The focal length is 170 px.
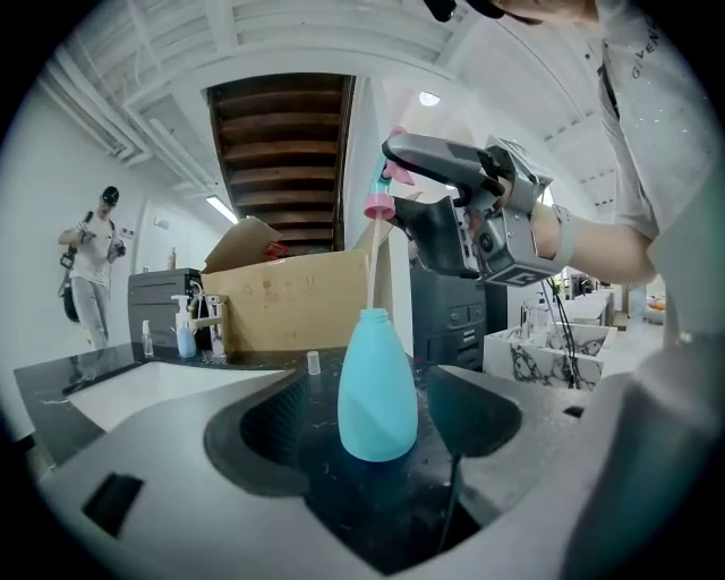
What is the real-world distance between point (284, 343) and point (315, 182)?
1.832 meters

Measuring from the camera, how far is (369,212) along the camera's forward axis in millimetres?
162

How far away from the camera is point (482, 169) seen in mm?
105

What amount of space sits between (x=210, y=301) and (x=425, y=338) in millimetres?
1004

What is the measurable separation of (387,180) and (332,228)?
226.6 cm

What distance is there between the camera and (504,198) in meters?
0.119

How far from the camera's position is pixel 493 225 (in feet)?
0.387

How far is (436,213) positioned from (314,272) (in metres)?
0.348

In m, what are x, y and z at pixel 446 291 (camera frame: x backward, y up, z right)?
(-0.905, -0.027, 0.458)

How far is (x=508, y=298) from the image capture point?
931mm

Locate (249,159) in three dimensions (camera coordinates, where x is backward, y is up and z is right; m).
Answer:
(-1.269, 1.272, -1.145)

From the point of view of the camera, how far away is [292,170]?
4.963 ft

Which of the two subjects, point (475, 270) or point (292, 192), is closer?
point (475, 270)

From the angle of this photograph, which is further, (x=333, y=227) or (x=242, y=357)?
(x=333, y=227)

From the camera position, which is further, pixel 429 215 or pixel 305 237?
pixel 305 237

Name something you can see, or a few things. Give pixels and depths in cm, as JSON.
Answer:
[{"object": "bottle", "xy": [378, 384], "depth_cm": 12.4}]

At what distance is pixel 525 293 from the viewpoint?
811 millimetres

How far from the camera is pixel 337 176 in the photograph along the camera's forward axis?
159.5cm
